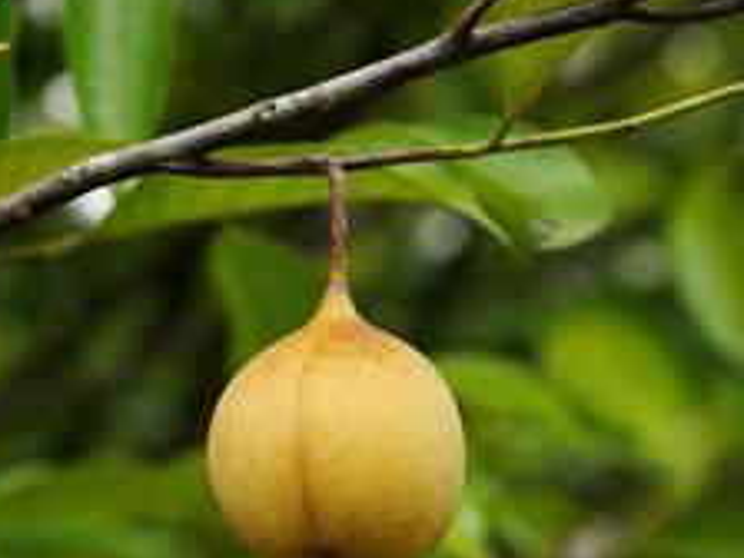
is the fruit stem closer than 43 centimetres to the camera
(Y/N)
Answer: N.
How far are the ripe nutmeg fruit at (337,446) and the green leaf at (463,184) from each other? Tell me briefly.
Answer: Roughly 12.0 centimetres in a straight line.
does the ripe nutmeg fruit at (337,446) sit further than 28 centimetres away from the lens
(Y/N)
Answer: Y.
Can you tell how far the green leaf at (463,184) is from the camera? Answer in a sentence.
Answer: It's 76.3 centimetres away.
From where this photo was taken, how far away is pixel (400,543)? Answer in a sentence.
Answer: Pixel (400,543) sits about 68.3 centimetres away.
